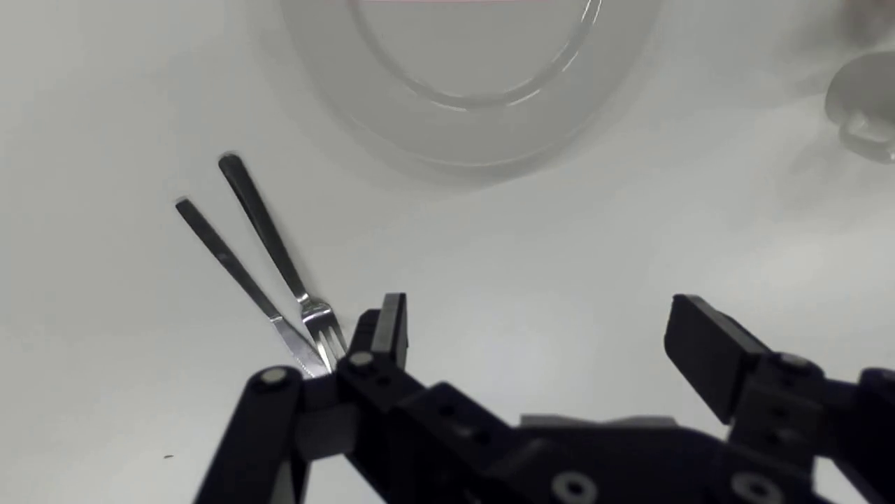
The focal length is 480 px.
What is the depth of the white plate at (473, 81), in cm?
35.3
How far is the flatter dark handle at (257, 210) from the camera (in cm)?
35.6
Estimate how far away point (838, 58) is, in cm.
40.5
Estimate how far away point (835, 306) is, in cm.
51.0
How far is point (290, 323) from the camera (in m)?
0.389
